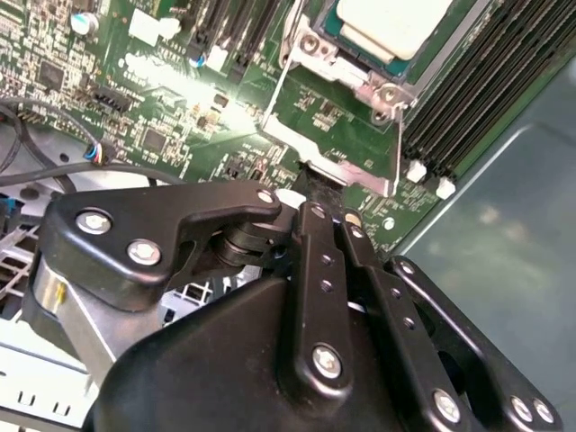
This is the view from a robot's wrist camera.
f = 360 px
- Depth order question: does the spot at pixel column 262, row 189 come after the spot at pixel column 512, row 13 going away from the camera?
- Nope
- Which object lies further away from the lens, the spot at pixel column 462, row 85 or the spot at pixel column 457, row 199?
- The farther one is the spot at pixel column 457, row 199.
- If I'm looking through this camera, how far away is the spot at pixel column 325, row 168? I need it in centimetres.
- Close to 16.4 centimetres.
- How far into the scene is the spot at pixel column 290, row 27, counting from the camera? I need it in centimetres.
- Its depth is about 16.5 centimetres.
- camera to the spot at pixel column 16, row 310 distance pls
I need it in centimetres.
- Roughly 17.7 centimetres.
